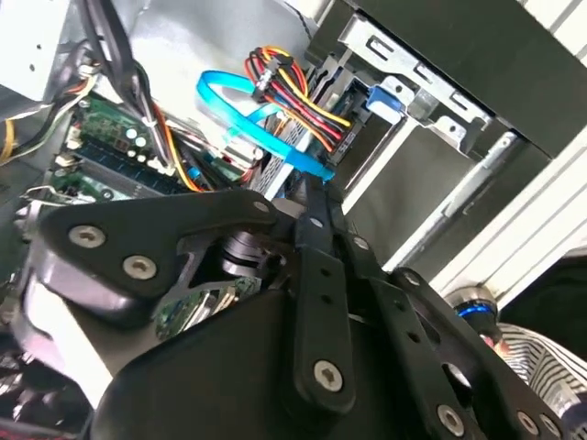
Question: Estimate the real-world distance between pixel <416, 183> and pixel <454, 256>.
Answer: around 6.8 centimeters

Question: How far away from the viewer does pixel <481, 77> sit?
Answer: around 15.3 centimeters

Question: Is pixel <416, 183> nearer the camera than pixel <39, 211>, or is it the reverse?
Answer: pixel <416, 183>

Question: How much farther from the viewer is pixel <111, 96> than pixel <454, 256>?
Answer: around 10.2 centimeters

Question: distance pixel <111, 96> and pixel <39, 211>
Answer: around 12.3 centimeters

